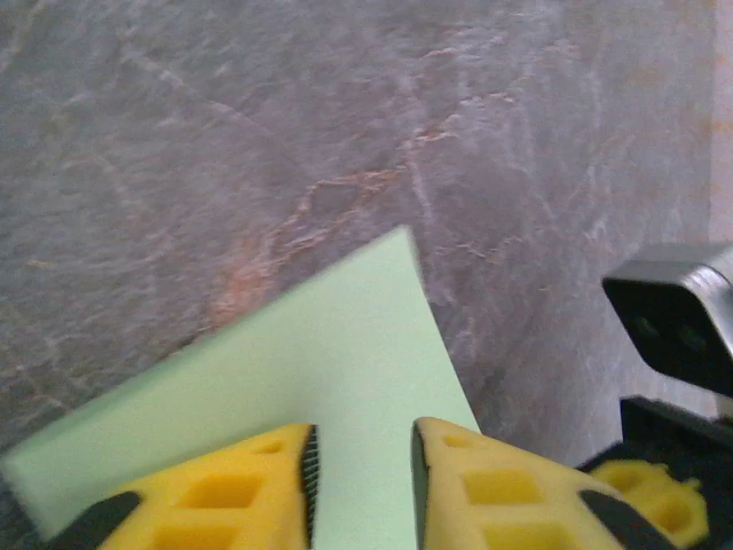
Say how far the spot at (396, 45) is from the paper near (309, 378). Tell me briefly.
0.086 meters
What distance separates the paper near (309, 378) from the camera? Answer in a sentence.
It's 0.100 meters away.
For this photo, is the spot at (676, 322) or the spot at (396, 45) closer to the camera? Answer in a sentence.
That would be the spot at (396, 45).
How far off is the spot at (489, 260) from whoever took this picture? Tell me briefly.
Estimated at 0.154 meters.
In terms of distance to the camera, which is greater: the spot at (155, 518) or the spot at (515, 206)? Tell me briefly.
Farther: the spot at (515, 206)
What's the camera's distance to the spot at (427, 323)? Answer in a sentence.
The spot at (427, 323) sits about 0.131 meters away.
